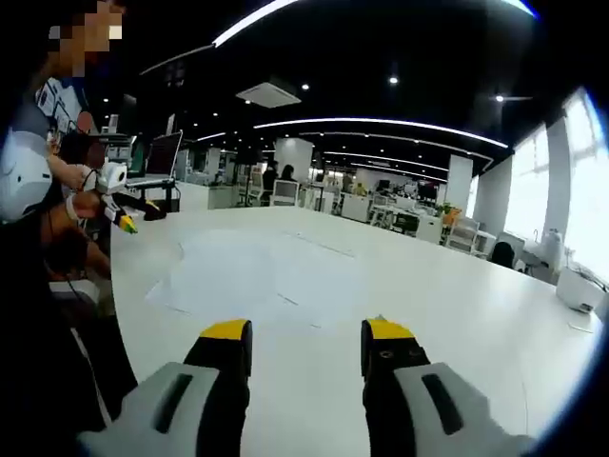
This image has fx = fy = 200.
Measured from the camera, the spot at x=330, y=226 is 1.0 m away.
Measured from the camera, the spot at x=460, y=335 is 0.2 m away.
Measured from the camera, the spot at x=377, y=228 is 1.1 m away.
